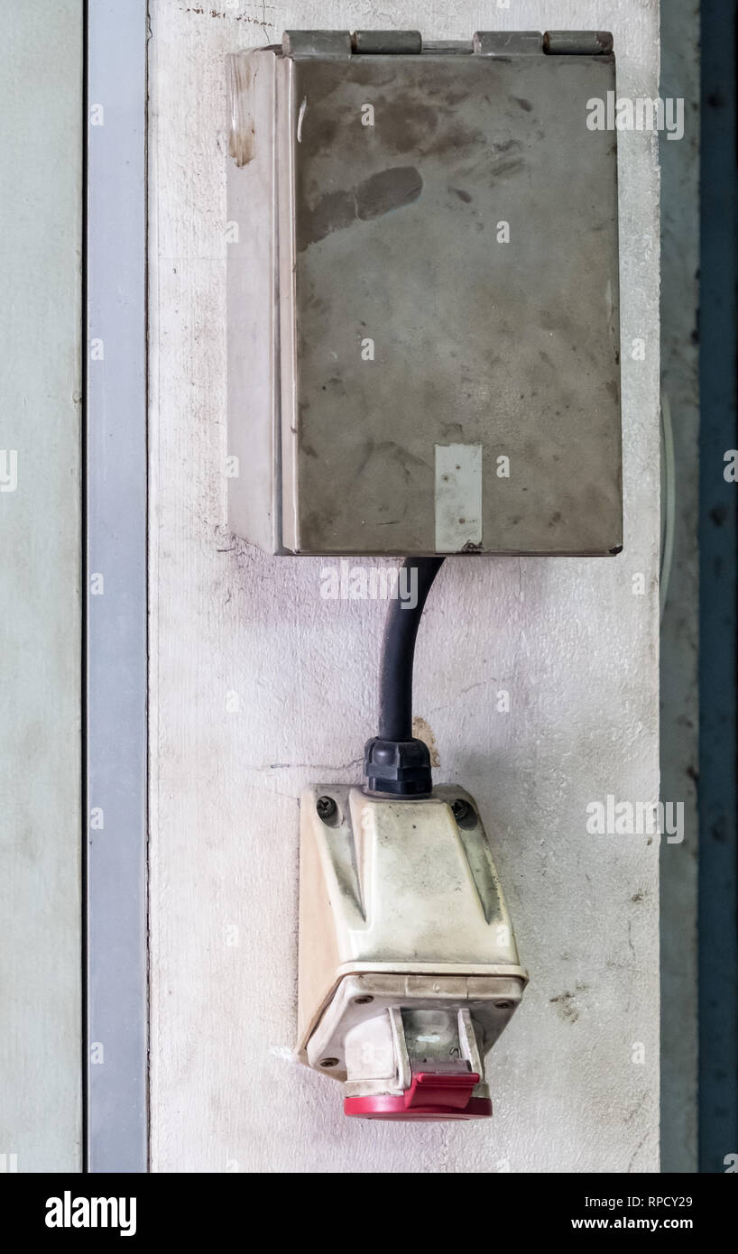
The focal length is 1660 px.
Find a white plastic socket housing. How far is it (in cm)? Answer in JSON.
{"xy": [403, 951], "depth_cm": 98.2}
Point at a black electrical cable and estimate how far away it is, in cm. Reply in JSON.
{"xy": [397, 692], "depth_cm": 107.1}
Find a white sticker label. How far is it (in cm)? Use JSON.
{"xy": [458, 497], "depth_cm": 92.9}
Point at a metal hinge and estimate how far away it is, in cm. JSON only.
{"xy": [446, 48], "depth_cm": 93.8}
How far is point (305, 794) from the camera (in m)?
1.104
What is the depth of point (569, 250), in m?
0.930
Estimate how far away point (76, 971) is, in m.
1.115
